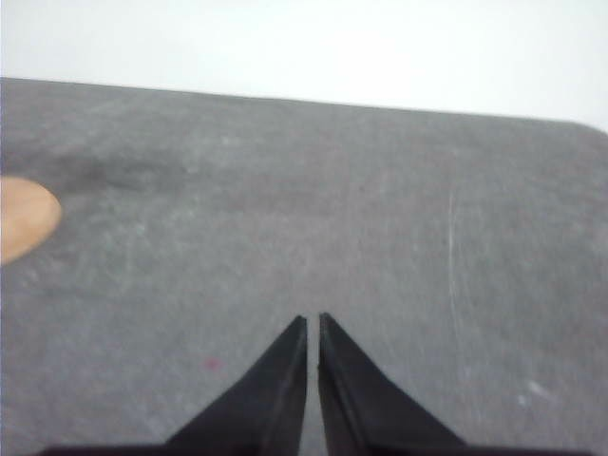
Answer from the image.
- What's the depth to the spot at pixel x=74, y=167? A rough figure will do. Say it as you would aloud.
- four hundred sixty millimetres
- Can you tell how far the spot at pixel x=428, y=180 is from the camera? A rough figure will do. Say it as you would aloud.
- four hundred eighty-six millimetres
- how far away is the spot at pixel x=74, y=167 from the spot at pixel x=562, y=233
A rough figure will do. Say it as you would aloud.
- four hundred ninety-six millimetres
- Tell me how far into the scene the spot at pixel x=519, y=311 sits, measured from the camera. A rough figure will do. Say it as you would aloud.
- three hundred thirteen millimetres
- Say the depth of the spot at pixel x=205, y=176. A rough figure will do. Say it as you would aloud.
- four hundred sixty-two millimetres
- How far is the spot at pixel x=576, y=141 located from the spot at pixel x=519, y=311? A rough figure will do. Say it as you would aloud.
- four hundred twenty millimetres
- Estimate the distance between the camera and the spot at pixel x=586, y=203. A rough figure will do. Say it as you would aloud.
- four hundred fifty-seven millimetres
